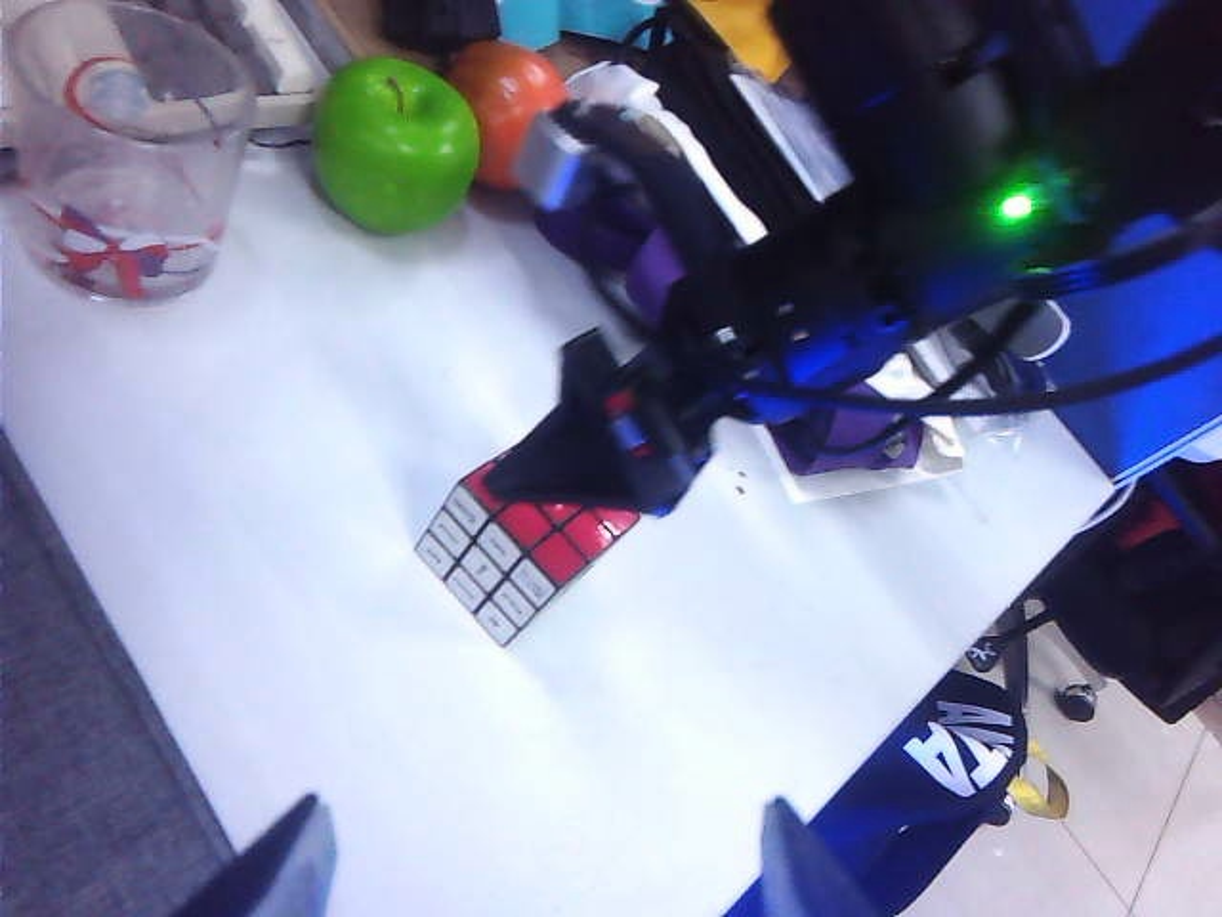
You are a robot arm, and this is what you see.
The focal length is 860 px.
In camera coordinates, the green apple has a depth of four hundred six millimetres.
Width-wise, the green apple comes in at seventy-eight millimetres.
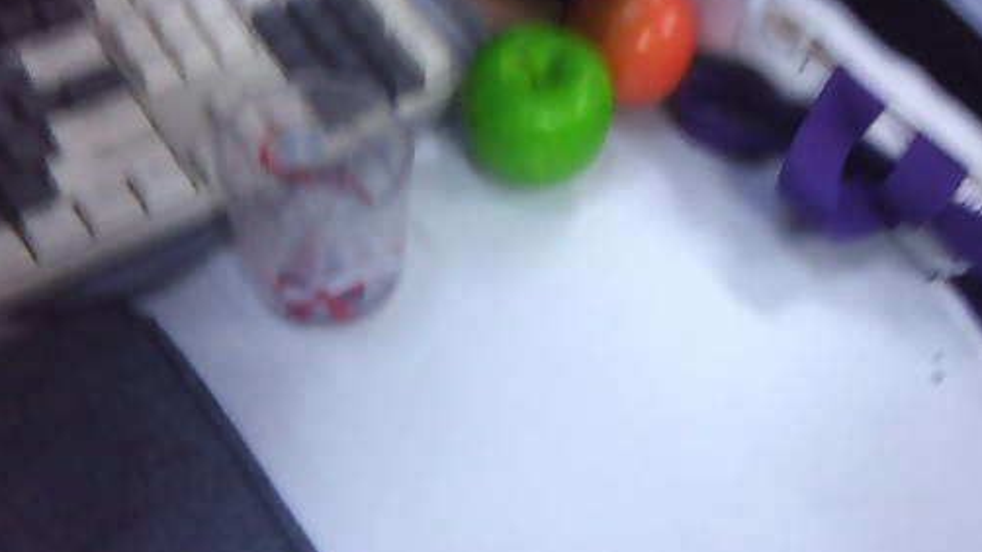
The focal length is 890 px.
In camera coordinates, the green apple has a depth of four hundred forty-one millimetres.
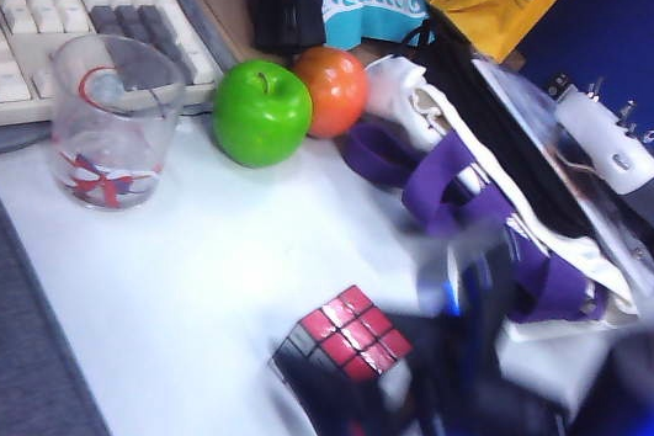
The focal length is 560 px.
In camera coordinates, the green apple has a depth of four hundred twenty-seven millimetres.
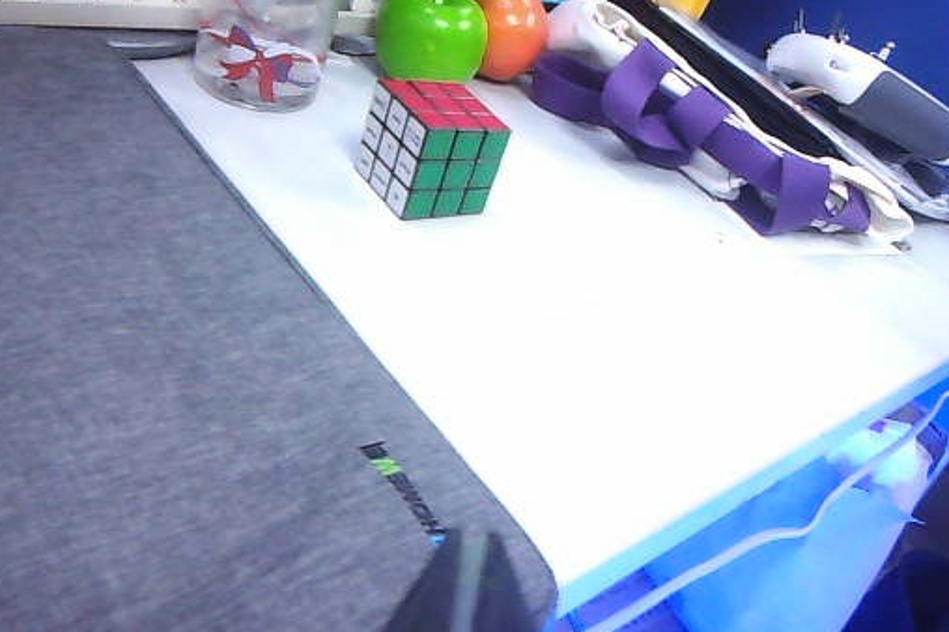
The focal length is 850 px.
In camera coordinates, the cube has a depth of four hundred forty-seven millimetres.
